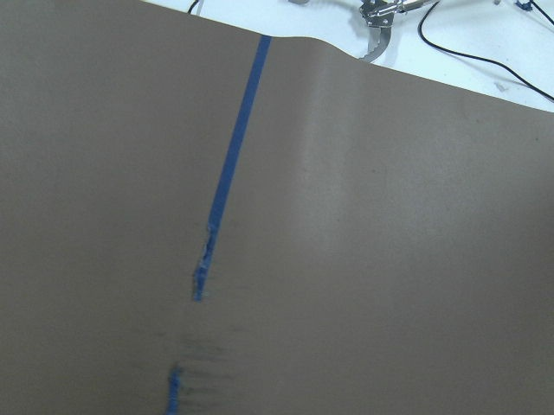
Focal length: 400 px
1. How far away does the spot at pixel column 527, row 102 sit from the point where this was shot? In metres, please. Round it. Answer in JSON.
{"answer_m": 0.54}
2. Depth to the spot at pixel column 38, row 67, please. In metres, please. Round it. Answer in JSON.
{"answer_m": 0.34}
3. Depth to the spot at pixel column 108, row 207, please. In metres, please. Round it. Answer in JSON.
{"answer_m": 0.31}
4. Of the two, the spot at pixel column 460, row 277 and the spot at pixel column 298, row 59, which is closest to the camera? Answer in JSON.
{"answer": "spot at pixel column 460, row 277"}
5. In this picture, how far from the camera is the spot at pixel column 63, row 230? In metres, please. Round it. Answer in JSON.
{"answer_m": 0.30}
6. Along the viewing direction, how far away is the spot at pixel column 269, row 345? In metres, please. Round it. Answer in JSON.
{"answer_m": 0.29}
